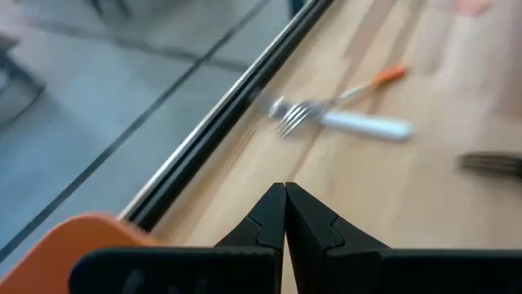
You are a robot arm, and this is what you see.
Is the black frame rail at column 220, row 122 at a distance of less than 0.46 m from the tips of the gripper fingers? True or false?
True

